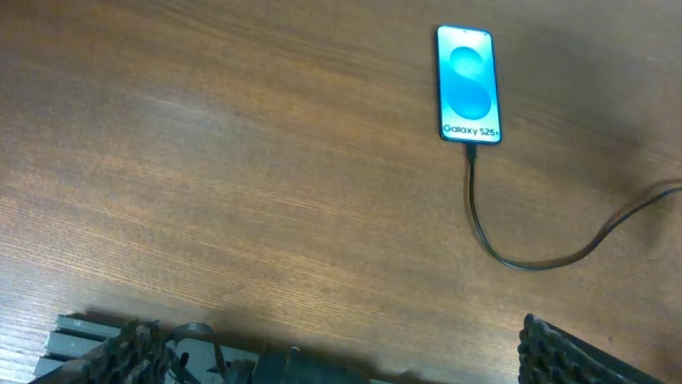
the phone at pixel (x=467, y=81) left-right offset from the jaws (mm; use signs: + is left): -146
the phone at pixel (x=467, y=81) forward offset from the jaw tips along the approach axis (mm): 408
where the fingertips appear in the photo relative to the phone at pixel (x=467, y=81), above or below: below
